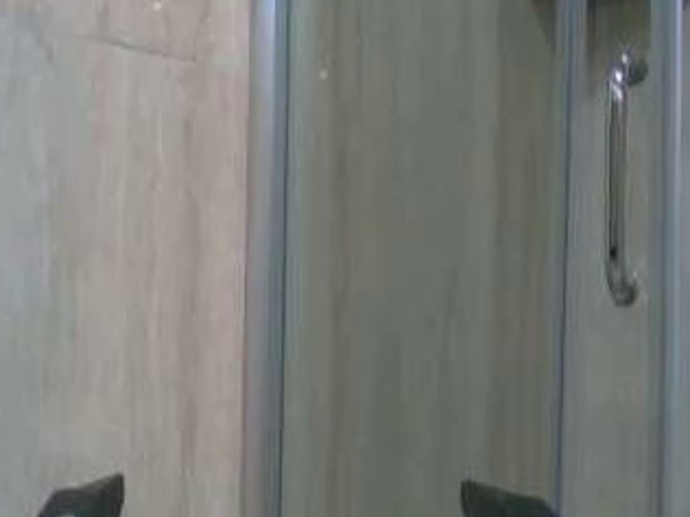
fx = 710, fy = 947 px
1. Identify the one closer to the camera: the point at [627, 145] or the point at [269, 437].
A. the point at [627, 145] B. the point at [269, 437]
A
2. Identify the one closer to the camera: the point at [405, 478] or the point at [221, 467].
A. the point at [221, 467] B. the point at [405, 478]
B
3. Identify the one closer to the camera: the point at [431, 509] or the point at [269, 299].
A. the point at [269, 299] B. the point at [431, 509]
B
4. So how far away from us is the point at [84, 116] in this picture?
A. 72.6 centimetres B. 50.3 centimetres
A
